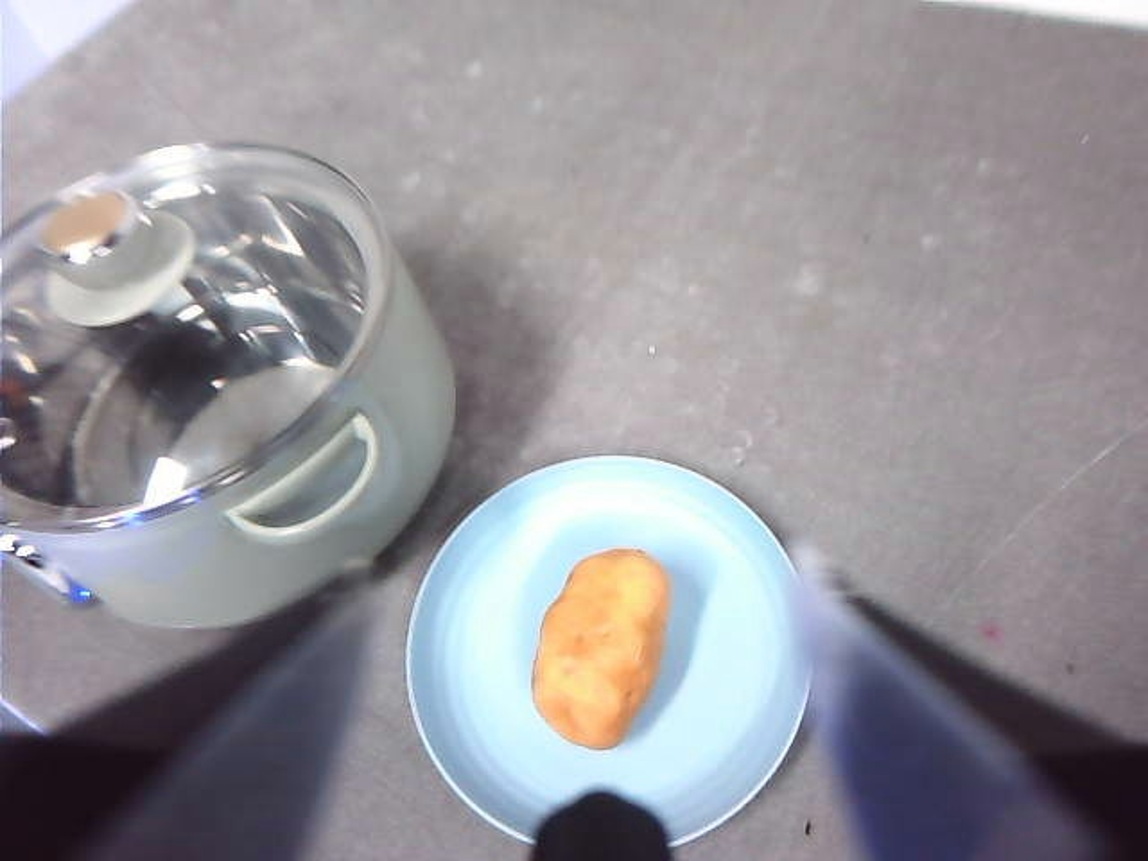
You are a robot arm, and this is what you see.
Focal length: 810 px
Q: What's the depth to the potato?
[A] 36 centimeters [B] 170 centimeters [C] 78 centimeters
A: A
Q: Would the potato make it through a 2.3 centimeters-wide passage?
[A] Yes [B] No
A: B
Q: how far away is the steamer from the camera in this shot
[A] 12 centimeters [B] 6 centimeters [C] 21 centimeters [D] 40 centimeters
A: D
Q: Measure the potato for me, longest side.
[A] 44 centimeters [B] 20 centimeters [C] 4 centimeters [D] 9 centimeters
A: D
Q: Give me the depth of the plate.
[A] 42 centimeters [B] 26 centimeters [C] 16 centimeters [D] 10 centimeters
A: A
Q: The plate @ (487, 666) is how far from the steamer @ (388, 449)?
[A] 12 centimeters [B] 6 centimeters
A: A
